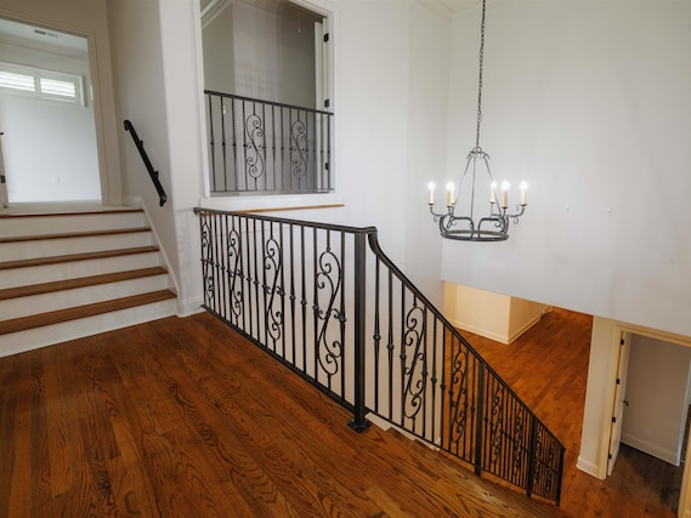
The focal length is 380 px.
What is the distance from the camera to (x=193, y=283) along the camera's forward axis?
336 cm

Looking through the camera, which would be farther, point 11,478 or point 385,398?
point 385,398

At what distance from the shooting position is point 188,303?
334cm

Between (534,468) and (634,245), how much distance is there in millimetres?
2526

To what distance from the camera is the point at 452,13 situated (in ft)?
16.6

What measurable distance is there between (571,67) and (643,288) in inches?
97.7

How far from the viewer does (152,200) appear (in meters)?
3.72

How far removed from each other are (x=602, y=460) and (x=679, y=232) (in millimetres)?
3325

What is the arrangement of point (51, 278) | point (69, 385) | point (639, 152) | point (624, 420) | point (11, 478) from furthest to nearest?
point (624, 420) → point (639, 152) → point (51, 278) → point (69, 385) → point (11, 478)

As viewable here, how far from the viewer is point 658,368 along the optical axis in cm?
557

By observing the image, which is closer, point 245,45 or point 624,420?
point 245,45

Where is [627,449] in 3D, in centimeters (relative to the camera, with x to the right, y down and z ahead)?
(430, 291, 583)

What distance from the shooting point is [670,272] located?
12.1 ft

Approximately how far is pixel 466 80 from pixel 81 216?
4861 millimetres

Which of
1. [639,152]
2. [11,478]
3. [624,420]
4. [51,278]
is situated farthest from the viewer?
[624,420]

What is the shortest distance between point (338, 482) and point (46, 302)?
8.92 feet

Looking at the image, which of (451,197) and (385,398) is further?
(385,398)

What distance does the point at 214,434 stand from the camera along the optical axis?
5.87ft

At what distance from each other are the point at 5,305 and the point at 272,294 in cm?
202

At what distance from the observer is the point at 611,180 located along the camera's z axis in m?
4.01

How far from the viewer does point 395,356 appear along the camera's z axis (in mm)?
4849

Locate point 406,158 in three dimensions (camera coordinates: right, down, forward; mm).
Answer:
(763, -1273, 4765)

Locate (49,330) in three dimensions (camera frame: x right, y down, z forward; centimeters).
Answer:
(-218, 53, 272)
